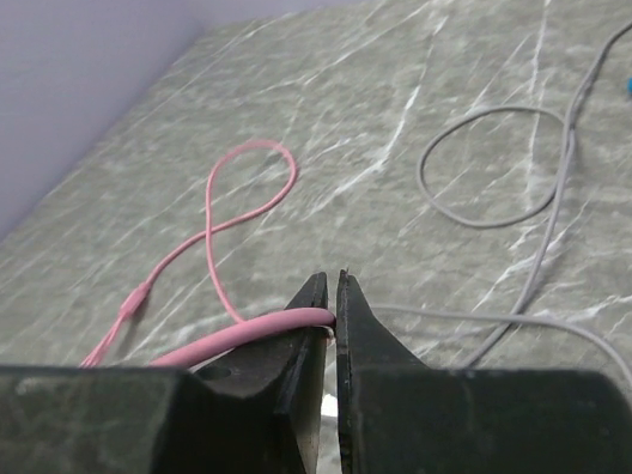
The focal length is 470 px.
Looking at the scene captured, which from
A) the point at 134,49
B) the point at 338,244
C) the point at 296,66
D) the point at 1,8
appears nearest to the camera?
the point at 338,244

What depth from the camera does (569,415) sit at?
0.031 metres

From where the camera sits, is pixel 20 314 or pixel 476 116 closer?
pixel 476 116

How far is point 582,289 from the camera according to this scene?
0.772 ft

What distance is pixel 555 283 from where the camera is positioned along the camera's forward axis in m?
0.244

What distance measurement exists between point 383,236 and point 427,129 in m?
0.105

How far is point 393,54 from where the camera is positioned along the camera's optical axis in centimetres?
46.0

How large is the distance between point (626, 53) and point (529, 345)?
0.237 metres

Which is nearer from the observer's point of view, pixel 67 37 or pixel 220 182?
pixel 220 182

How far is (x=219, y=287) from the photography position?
0.364 metres

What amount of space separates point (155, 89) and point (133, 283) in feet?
1.255

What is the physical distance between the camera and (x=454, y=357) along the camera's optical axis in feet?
0.808

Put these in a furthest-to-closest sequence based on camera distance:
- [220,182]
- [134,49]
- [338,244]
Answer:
[134,49] → [220,182] → [338,244]

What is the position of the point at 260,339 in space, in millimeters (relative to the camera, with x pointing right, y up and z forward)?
(-11, -20, 95)

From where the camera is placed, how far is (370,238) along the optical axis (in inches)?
12.78

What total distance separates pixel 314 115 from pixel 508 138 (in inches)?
7.78

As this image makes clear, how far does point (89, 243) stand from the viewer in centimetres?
50.3

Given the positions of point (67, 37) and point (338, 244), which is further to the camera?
point (67, 37)

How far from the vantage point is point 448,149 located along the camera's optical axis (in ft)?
1.127

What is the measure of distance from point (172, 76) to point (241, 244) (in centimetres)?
42.4

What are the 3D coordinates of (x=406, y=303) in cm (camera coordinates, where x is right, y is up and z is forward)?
(5.4, -4.0, 28.0)

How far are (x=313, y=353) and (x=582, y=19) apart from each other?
40.0 cm

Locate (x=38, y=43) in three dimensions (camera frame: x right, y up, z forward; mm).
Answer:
(-350, 245, 612)
